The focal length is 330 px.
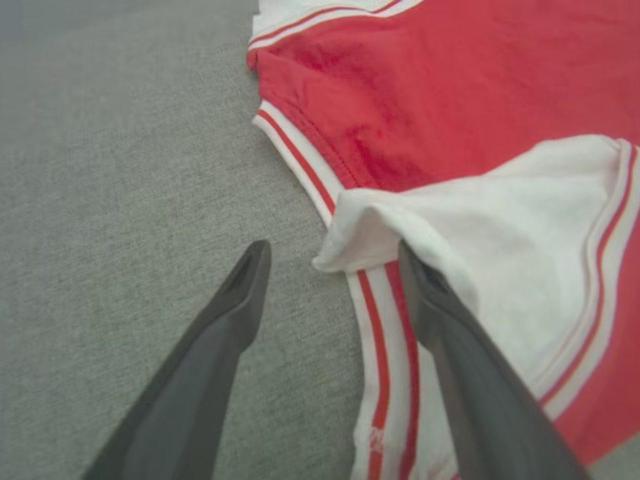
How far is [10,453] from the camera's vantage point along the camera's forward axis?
0.110 metres

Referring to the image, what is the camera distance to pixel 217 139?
0.163 metres

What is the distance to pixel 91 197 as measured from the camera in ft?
0.499

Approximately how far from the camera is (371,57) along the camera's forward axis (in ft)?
0.542

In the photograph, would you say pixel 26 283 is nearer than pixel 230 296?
No

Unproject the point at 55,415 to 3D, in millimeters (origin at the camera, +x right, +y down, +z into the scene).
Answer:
(-95, 63, 115)

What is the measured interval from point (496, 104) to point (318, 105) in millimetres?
92

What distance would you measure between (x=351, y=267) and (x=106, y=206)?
116mm

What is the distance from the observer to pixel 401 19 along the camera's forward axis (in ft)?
0.620

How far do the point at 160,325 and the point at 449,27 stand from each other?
0.221 m

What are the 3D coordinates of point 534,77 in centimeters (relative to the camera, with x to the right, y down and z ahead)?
(11.7, -8.9, 17.0)

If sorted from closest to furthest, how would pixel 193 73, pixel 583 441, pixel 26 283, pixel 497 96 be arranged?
pixel 583 441
pixel 26 283
pixel 497 96
pixel 193 73

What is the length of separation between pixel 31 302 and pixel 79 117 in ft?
0.351

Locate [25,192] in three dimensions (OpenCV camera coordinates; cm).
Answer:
(-14.6, -2.4, 15.6)

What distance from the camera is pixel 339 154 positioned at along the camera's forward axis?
14.4 cm

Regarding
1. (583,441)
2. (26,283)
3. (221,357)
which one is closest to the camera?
(221,357)

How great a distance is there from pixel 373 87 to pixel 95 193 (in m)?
0.144

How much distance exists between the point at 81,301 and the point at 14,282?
36mm

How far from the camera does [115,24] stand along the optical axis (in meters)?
0.228

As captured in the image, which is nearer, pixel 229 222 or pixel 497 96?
pixel 229 222

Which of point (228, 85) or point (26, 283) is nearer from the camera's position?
point (26, 283)

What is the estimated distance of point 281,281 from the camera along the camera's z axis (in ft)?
0.427

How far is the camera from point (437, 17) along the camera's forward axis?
0.627 feet
